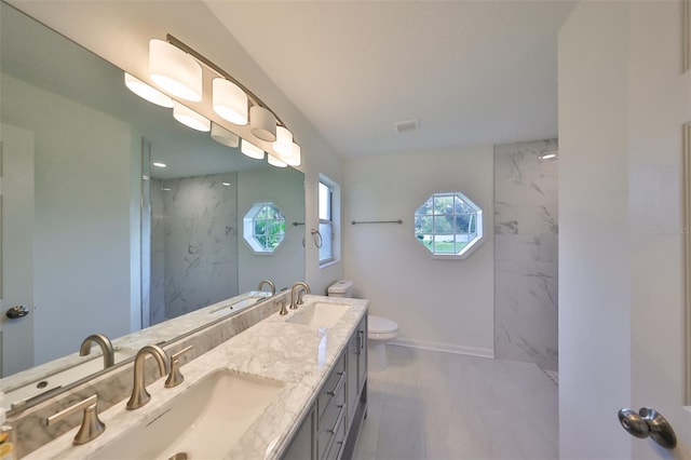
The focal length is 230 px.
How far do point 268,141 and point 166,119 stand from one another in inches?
20.7

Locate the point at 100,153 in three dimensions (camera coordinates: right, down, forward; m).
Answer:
(-0.77, -0.24, 0.71)

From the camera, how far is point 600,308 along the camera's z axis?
0.87m

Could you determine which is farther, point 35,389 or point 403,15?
point 403,15

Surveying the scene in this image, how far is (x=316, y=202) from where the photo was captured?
2156mm

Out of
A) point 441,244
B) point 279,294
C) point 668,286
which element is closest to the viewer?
point 668,286

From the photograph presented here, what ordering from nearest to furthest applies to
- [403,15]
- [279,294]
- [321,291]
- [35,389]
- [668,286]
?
[668,286] → [35,389] → [403,15] → [279,294] → [321,291]

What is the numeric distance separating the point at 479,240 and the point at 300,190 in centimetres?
204

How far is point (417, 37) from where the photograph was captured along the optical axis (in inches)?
47.1

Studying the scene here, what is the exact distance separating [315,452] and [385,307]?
218 centimetres

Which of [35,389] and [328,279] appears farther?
[328,279]

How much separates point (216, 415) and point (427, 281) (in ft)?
7.89

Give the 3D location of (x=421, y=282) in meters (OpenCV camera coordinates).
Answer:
(0.92, 0.63, 2.73)

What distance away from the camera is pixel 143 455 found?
60 cm

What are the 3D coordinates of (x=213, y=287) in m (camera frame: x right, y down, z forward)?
(-0.68, 0.30, 1.16)

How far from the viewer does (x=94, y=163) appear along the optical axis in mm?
689

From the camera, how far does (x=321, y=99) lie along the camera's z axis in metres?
1.75

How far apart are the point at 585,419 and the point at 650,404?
699mm

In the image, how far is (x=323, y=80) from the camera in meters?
1.53

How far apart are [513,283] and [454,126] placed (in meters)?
1.78

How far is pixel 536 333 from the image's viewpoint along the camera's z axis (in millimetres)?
2379

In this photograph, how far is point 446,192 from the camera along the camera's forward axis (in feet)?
8.75

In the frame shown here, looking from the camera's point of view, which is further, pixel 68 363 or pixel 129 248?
pixel 129 248
